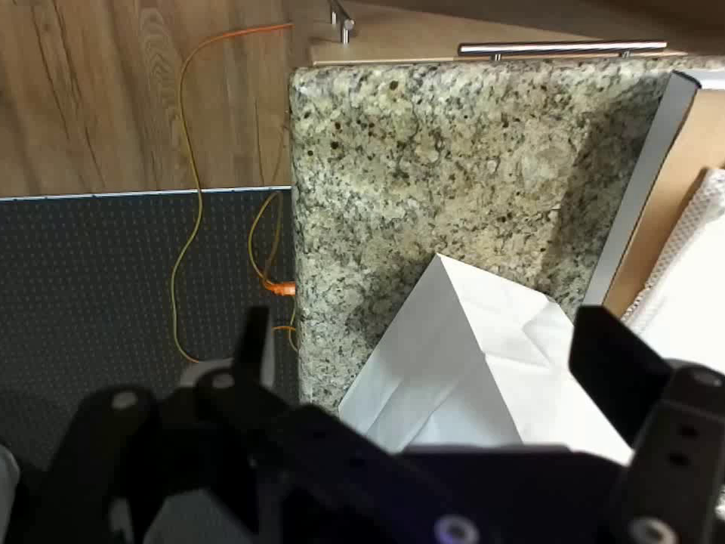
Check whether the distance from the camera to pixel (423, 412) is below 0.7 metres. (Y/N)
Y
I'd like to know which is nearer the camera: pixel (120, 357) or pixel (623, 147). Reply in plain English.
Comparing pixel (120, 357) and pixel (623, 147), the smaller distance from the camera belongs to pixel (623, 147).
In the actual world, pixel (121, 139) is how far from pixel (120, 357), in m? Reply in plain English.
distance from pixel (121, 139) to pixel (120, 357) is roughly 0.607 metres
